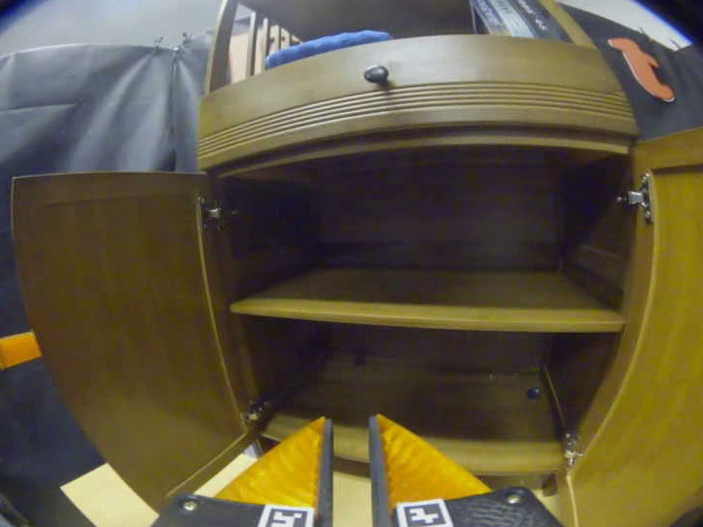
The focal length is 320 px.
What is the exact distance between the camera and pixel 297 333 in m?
0.62

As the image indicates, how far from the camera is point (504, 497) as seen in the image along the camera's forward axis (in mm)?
56

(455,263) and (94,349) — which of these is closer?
(94,349)

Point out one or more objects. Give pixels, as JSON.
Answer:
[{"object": "blue cloth", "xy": [320, 44]}]

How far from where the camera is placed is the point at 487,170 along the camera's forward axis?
533 mm

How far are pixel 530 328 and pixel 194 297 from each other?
0.41 metres

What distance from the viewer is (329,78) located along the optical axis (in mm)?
309

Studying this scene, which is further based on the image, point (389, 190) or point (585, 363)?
point (389, 190)

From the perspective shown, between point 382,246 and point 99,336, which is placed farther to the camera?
point 382,246

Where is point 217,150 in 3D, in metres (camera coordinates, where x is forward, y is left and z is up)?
(0.367, 0.176, 0.175)

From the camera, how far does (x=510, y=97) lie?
0.24 m

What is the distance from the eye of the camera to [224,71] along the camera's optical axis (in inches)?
15.93

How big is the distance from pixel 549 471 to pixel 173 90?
143.8 cm

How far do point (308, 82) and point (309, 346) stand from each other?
58.3 cm

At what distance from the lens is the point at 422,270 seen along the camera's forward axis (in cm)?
56.0

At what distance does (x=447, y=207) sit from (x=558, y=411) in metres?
0.49

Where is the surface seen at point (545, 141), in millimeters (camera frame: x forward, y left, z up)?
(244, -189, 142)

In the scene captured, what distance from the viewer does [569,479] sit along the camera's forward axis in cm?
25.5
